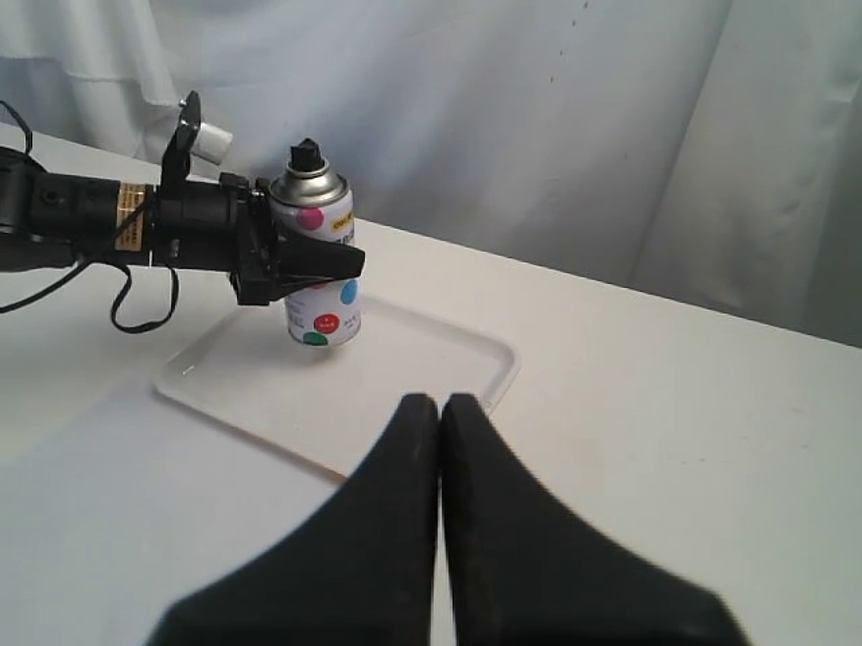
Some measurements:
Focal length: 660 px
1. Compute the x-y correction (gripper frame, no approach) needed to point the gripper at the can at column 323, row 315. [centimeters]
Left: 7.8 cm, down: 11.7 cm.
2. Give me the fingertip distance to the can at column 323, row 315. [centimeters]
39.1 cm.
